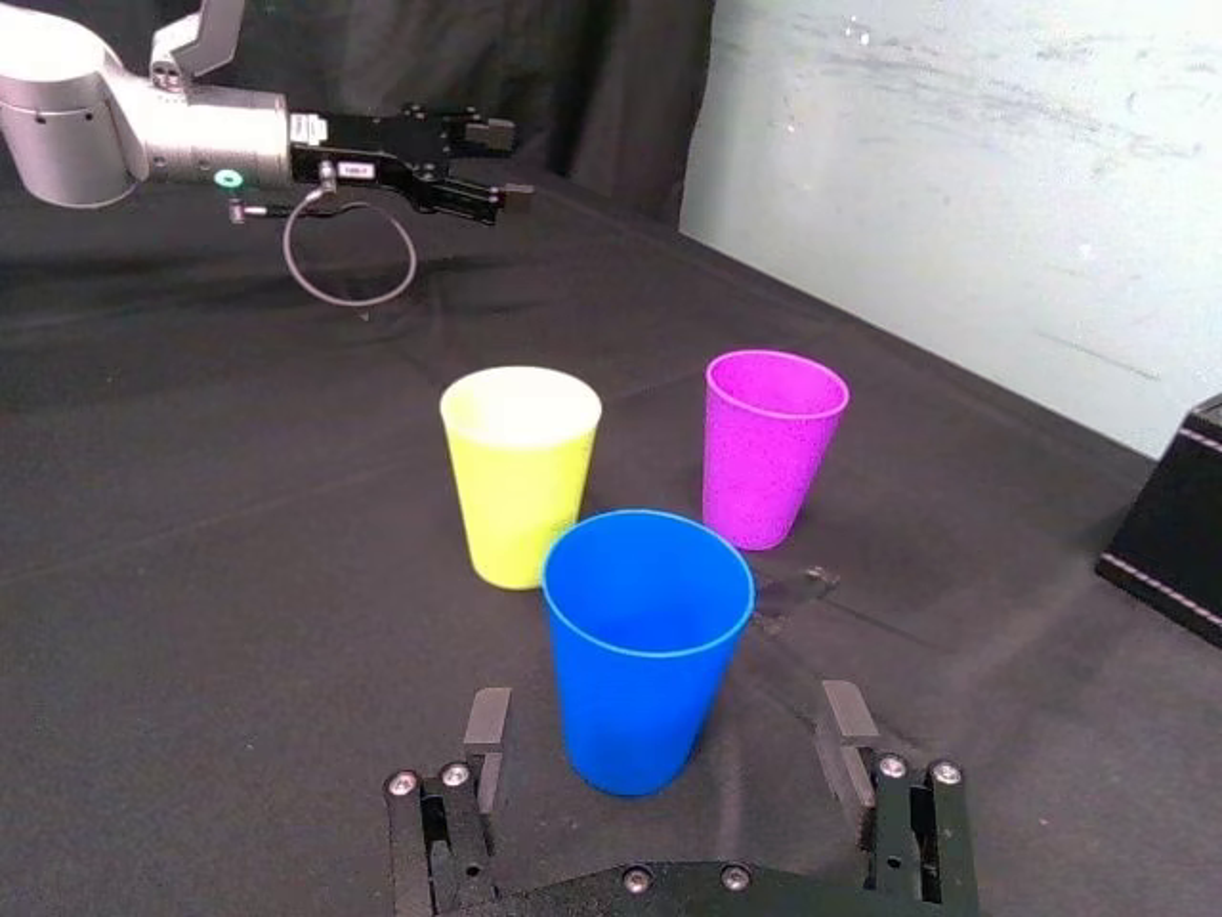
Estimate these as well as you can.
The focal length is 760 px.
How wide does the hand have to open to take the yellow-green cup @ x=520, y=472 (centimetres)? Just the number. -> 5.4
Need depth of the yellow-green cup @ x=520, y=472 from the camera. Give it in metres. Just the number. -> 0.282
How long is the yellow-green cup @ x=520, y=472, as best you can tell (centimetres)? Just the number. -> 9.5
